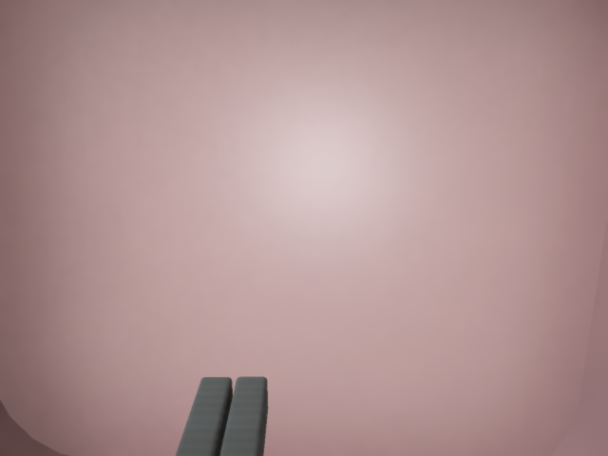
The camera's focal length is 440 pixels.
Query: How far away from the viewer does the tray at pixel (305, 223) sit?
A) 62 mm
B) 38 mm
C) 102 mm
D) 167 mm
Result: D)
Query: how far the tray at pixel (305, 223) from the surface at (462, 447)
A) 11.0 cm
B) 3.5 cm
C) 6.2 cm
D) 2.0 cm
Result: A)
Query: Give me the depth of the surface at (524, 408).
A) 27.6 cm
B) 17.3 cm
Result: B)
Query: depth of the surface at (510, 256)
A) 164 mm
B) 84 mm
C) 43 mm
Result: A)
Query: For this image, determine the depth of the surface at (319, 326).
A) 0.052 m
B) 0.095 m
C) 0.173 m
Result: C)
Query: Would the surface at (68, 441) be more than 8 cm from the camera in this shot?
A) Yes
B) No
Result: A)
